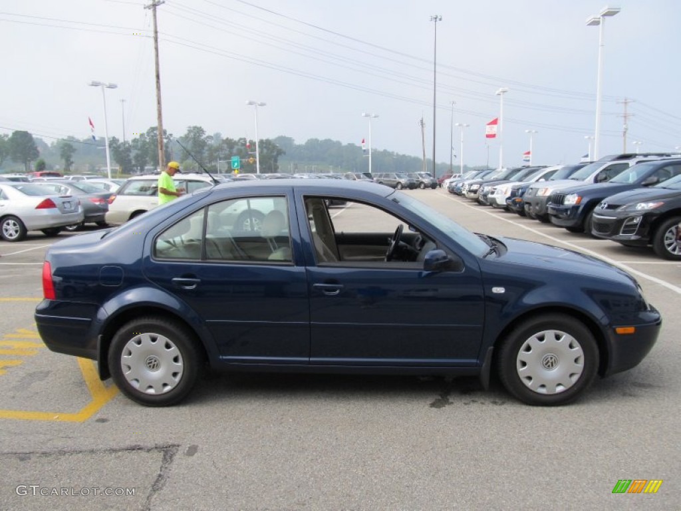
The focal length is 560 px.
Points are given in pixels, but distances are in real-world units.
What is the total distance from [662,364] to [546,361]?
1535 millimetres

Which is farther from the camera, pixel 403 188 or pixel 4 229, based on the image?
pixel 403 188

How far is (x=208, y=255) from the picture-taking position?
3914 mm

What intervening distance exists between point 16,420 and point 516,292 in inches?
136

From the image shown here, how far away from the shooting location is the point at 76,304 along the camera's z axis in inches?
155

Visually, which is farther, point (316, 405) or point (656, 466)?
point (316, 405)

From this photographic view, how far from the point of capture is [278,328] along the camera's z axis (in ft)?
12.5

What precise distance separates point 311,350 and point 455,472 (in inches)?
49.3

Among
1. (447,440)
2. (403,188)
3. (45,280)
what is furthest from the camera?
(403,188)

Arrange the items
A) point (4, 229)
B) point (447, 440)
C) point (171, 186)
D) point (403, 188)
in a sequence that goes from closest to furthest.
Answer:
point (447, 440), point (171, 186), point (4, 229), point (403, 188)

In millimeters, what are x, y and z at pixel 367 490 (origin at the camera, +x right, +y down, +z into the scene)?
(139, 1214, 2895)

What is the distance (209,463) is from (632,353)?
2851 millimetres

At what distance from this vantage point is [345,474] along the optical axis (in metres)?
3.05

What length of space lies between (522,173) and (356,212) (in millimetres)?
8244

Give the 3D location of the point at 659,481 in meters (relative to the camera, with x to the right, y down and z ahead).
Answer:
(1.67, 1.18, 2.94)

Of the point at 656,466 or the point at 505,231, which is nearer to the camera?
the point at 656,466

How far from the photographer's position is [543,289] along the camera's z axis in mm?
3713

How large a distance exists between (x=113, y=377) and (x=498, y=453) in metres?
2.63

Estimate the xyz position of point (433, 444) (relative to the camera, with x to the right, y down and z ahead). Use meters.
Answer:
(0.56, 1.13, 3.37)

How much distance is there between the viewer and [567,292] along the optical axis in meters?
3.72

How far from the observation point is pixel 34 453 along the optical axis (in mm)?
3320

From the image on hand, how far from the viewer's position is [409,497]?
2.83m

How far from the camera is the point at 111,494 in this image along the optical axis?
114 inches
